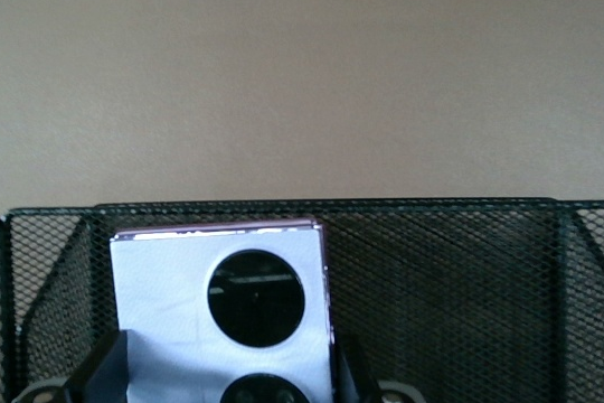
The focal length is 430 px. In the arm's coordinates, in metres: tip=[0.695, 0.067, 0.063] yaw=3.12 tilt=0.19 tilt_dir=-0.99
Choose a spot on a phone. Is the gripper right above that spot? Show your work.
Phone: pixel (227, 292)
Spot straight below the gripper: (234, 350)
Gap right in the image ≈ 0.001 m
Gap up in the image ≈ 0.025 m
Image right, in the arm's axes = (cos(yaw), sin(yaw)) = (cos(3.12), sin(3.12)) = (-1.000, 0.022)
Image up, in the arm's axes = (-sin(yaw), cos(yaw)) = (-0.022, -1.000)
Move = gap right × image right + gap up × image up = 0.001 × (-1.000, 0.022) + 0.025 × (-0.022, -1.000) = (-0.002, -0.025) m
New position = tip + move = (0.695, 0.067) + (-0.002, -0.025) = (0.693, 0.042) m
Distance to move = √((-0.002)² + (-0.025)²) = 0.025 m
Lined up (within 0.02 m)? 0.025 ≥ 0.02, so no
